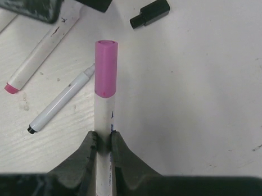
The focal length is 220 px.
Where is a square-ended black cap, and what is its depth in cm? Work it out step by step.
Location: (150, 13)
Edge pixels: (130, 24), (168, 4)
Span in the image = sqrt((168 - 130)^2 + (24 - 4)^2) = 43 px
Real span ≈ 3.5 cm
Distance from the camera = focal length * real span / span in the image = 220 * 3.5 / 43 = 17.9 cm
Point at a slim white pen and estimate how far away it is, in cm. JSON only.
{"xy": [105, 110], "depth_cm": 12.9}
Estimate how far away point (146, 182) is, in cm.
4.1
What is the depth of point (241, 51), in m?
0.187
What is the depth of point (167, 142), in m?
0.190
